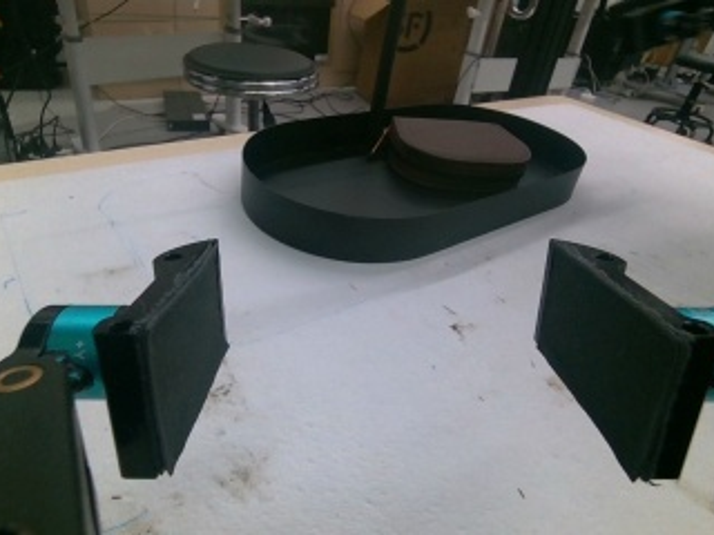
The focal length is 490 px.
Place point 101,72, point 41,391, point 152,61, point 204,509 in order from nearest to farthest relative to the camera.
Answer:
point 41,391, point 204,509, point 101,72, point 152,61

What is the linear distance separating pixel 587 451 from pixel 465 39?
2.674 meters

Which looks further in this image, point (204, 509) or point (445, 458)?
point (445, 458)

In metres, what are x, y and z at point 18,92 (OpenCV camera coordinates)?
(-1.578, -0.817, 2.185)

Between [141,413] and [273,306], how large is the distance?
17.1 centimetres

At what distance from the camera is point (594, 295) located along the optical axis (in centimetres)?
9.3

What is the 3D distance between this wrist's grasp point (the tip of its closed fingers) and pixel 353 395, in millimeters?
99

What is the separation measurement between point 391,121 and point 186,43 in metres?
1.747

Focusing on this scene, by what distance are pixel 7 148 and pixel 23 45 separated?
1143mm

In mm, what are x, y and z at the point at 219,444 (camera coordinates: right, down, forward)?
(-50, 64, 174)

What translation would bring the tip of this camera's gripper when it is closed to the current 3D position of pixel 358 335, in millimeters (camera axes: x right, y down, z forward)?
(-5, 25, 119)

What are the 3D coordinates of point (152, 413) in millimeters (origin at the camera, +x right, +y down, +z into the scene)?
(-31, 22, 72)

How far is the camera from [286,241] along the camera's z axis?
0.940 ft

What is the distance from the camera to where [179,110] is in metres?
2.177

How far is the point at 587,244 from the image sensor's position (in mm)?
347

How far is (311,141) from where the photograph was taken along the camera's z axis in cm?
38.3

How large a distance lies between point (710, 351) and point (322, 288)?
0.200 m

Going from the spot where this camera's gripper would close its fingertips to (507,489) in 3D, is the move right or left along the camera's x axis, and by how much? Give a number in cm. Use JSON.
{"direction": "right", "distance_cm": 4.9}

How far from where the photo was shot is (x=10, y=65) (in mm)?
2139

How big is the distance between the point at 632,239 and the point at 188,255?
14.06 inches

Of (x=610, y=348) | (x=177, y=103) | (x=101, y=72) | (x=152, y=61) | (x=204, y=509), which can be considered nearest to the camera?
(x=610, y=348)

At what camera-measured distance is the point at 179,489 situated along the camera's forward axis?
0.517ft

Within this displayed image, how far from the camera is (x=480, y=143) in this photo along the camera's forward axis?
0.397m

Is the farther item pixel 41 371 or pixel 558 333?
pixel 558 333

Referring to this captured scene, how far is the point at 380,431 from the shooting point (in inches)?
7.44

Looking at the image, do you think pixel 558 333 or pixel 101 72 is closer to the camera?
pixel 558 333

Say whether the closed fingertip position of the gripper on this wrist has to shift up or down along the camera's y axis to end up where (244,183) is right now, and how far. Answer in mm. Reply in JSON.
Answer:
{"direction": "up", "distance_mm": 60}
